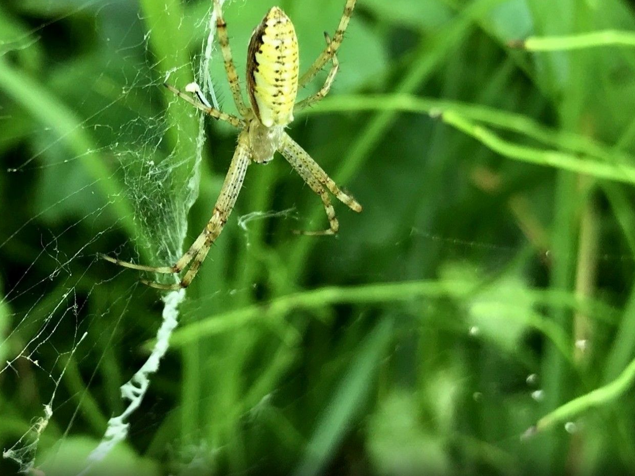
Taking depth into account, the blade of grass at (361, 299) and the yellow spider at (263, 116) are 2.9 cm apart.
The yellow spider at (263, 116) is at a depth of 11.8 cm.
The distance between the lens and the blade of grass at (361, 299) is 13.3 cm.
